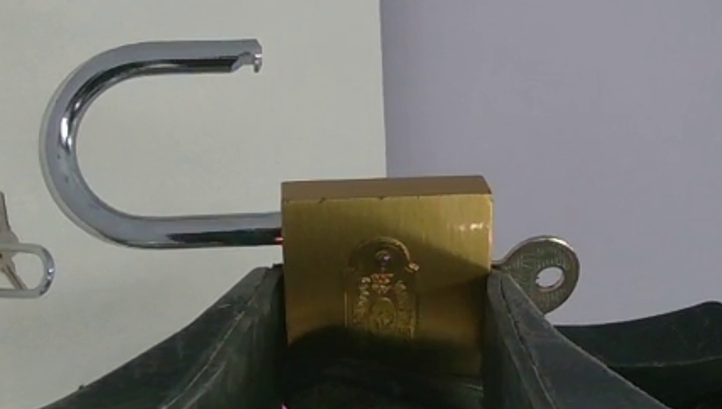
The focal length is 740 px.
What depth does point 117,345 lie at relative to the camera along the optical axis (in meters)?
0.456

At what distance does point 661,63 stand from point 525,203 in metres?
0.198

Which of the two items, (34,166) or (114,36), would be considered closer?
(34,166)

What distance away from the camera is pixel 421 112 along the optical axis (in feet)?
2.693

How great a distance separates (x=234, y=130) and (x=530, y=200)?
350mm

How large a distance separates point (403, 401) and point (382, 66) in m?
0.725

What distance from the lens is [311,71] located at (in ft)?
2.181

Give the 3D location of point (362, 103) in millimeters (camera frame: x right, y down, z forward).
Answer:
(3, -103, 751)

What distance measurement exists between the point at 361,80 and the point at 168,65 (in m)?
0.625

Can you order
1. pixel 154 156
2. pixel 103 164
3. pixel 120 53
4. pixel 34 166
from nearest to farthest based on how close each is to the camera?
pixel 120 53 → pixel 34 166 → pixel 103 164 → pixel 154 156

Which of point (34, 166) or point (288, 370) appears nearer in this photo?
point (288, 370)

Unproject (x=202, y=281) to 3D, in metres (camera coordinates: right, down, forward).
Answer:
(-0.111, 0.054, 0.527)

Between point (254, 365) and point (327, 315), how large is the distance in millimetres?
25

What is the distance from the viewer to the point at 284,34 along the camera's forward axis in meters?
0.625

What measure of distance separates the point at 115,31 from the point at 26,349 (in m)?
0.194

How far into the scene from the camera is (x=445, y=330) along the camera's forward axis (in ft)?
0.466

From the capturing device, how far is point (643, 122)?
716 millimetres

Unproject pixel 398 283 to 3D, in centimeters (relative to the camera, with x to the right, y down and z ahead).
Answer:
(0.7, 1.5, 13.8)

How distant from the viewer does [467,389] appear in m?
0.145

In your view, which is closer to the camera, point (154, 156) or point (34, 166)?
point (34, 166)

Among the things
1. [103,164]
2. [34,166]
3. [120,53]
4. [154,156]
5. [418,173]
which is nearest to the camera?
[120,53]

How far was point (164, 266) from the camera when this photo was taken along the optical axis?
19.38 inches

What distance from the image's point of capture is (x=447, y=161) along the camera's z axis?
81.1 cm
